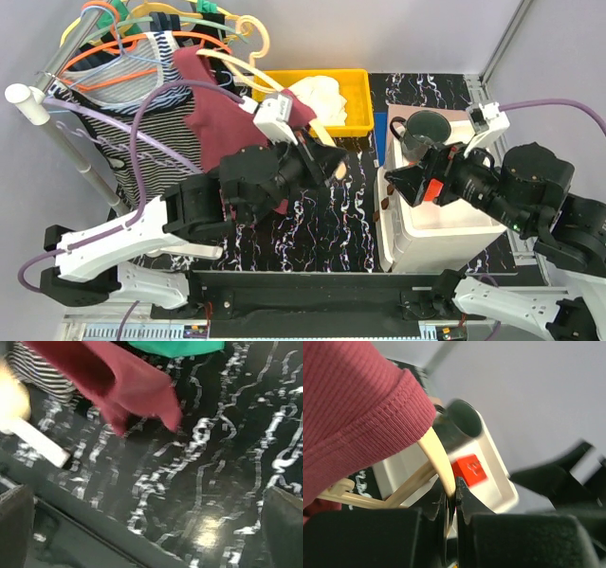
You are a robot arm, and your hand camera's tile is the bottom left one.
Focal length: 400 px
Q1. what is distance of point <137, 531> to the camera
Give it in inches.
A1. 23.6 inches.

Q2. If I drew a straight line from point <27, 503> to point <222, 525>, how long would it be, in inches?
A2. 17.1 inches.

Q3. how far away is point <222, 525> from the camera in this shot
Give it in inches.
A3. 21.6 inches.

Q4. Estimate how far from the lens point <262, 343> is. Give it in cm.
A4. 60.7 centimeters.

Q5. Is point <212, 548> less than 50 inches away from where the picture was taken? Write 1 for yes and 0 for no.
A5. 1

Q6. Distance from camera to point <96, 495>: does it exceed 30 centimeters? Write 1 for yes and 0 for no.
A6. 1

